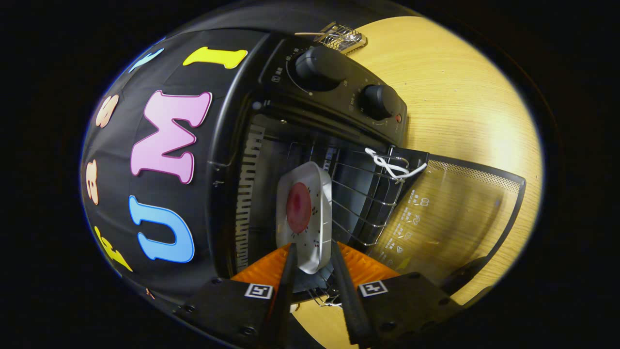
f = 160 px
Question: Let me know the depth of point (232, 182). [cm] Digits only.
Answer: 8.8

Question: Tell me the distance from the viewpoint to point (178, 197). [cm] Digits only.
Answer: 41.5

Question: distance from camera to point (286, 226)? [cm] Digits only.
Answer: 23.5

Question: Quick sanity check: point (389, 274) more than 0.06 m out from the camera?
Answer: yes

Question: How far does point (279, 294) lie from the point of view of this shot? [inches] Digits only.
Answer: 2.5

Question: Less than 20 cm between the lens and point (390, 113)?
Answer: yes

